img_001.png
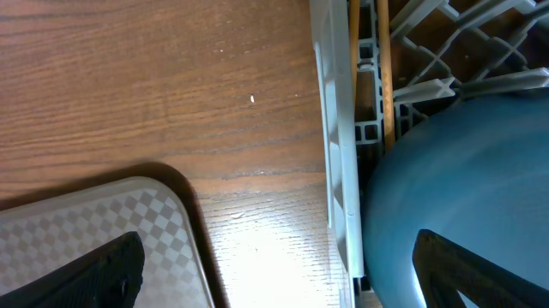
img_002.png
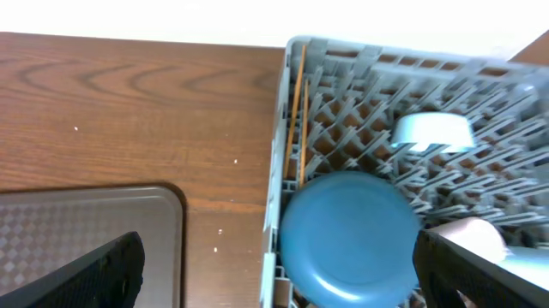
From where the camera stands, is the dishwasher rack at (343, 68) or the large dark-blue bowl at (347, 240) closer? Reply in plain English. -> The nearer to the camera, of the dishwasher rack at (343, 68) and the large dark-blue bowl at (347, 240), is the large dark-blue bowl.
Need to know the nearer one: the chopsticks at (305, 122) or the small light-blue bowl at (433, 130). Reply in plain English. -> Between the chopsticks at (305, 122) and the small light-blue bowl at (433, 130), the one closer to the camera is the small light-blue bowl.
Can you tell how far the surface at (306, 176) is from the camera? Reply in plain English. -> Relative to the camera, the surface at (306, 176) sits at a depth of 0.466 m.
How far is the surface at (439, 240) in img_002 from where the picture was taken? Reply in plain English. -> The distance from the camera to the surface at (439, 240) in img_002 is 0.083 m.
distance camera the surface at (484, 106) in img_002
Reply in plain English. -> The surface at (484, 106) in img_002 appears at a camera distance of 0.495 m.
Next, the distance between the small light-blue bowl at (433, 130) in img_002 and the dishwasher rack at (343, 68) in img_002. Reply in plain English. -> distance from the small light-blue bowl at (433, 130) in img_002 to the dishwasher rack at (343, 68) in img_002 is roughly 0.205 m
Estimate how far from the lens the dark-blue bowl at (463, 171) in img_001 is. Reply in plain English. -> From where the picture was taken, the dark-blue bowl at (463, 171) in img_001 is about 0.148 m away.
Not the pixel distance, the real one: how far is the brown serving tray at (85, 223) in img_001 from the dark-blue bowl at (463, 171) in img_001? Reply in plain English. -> As the crow flies, the brown serving tray at (85, 223) in img_001 to the dark-blue bowl at (463, 171) in img_001 is 0.340 m.
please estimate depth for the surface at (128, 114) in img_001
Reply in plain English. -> Seen from the camera, the surface at (128, 114) in img_001 lies at a depth of 0.276 m.
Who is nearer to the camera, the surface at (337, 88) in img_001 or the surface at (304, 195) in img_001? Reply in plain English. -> Between the surface at (337, 88) in img_001 and the surface at (304, 195) in img_001, the lens is nearest to the surface at (337, 88) in img_001.
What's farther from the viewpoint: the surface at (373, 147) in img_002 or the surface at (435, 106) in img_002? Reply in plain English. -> Comparing the surface at (373, 147) in img_002 with the surface at (435, 106) in img_002, the object at greater depth is the surface at (435, 106) in img_002.
